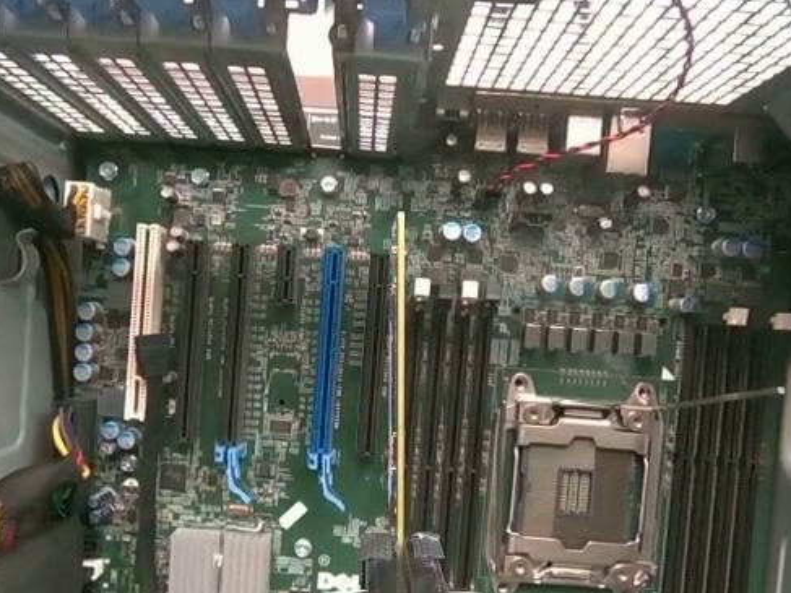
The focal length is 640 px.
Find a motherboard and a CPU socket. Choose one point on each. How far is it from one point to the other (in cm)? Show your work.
Motherboard: pixel (554, 309), depth ~ 28.9 cm
CPU socket: pixel (575, 465), depth ~ 28.8 cm
Gap in the image plane ~ 7.1 cm
Depth gap = 28.9 - 28.8 = 0.1 cm
Straight-line distance = sqrt(gap in the image plane**2 + depth gap**2) = sqrt(7.1**2 + 0.1**2) = 7.1 cm
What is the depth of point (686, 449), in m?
0.287
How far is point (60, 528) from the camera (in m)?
0.253
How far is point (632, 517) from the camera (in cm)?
28.9
